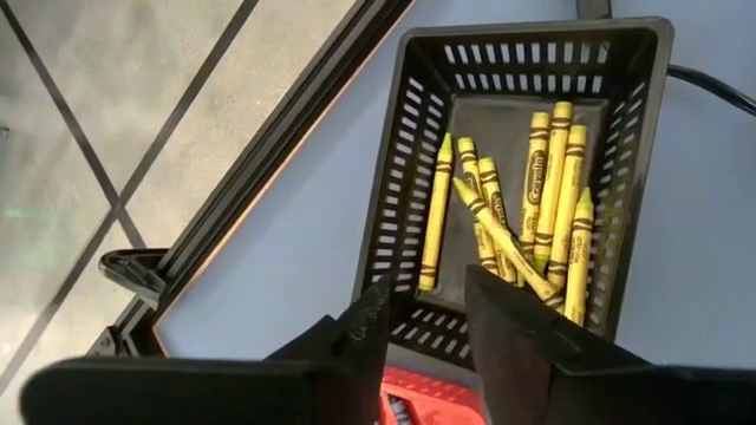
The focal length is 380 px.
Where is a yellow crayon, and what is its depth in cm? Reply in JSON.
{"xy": [440, 196], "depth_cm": 21.9}
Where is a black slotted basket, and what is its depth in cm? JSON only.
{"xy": [484, 74], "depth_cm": 20.0}
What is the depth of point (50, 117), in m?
1.94
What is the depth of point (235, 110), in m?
1.28
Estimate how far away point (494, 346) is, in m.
0.08
